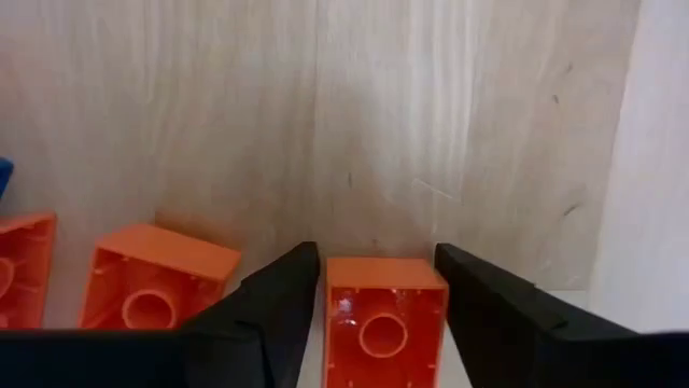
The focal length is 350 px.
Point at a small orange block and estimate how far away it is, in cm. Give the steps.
Position in the image: (385, 302)
Edges: (327, 322), (443, 325)
Size in the image = √((443 − 327)² + (325 − 322)²) = 116 px
Physical size ≈ 2.9 cm
Depth = focal length × physical size / size in the image = 350 × 2.9 / 116 = 8.8 cm
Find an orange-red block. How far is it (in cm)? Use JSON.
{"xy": [27, 231], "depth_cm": 9.5}
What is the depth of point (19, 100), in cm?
9.2
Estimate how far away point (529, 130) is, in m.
0.10
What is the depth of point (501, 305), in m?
0.07
